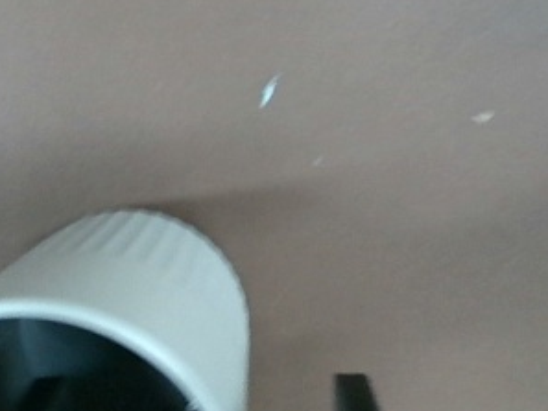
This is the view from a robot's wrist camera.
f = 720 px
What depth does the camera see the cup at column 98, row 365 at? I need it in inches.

The cup at column 98, row 365 sits about 8.5 inches away.

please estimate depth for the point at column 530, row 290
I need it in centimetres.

Close to 22.4 centimetres.

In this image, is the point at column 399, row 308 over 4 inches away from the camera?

yep

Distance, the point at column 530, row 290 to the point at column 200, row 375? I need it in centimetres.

About 12.7 centimetres apart.

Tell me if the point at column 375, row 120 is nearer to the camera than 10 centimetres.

nope

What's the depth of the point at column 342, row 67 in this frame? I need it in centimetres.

Looks like 21.0 centimetres.

